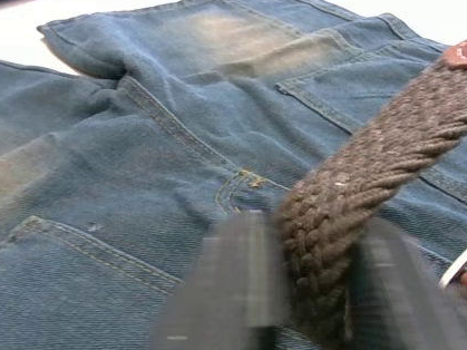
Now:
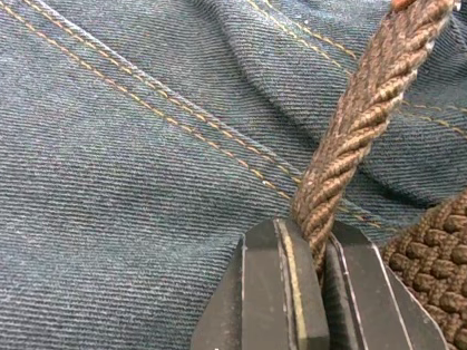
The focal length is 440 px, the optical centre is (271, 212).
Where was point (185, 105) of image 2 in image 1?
hidden
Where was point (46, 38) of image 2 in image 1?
[103, 262]
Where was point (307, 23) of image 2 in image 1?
hidden
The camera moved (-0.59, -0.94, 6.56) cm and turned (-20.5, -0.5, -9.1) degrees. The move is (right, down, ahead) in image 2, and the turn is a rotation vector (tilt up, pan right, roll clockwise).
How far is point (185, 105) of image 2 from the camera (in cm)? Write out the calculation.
Match in image 1: hidden, so can't triangulate
Depth by eye ≈ 11.9 cm
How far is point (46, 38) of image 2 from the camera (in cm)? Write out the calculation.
Match in image 1: (103, 262)
Lens distortion: small
With the camera's turn undone = (103, 262) rotated by (20.5, 0.5, 9.1) degrees = (108, 75)
Parallax in x = 108 - 46 = 62 px
Pixels from centre = 108 - 271 = -163 px
Depth = (focal length * move right - pixels from centre * move ahead) / parallax = (440 * (-0.59) - (-163) * 6.56) / 62 = (-259.6 - (-1069.28)) / 62 = 809.68 / 62 = 13.1 cm
